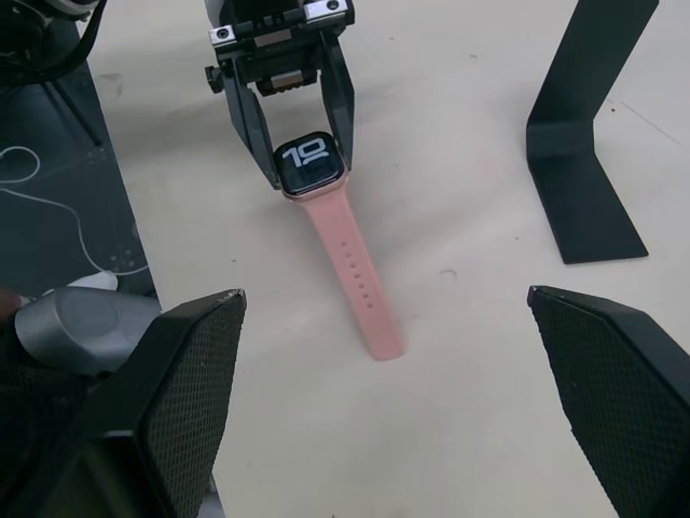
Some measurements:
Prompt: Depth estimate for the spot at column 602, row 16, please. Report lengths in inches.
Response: approx. 9.8 inches

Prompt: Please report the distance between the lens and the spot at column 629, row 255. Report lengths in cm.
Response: approx. 27.7 centimeters

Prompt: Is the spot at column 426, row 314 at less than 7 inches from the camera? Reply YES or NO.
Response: NO

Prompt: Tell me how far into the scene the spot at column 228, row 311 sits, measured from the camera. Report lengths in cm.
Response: approx. 8.6 centimeters

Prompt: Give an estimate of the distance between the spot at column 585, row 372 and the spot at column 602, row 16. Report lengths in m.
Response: approx. 0.260 meters

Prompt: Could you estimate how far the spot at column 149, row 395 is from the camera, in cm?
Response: approx. 5.9 centimeters

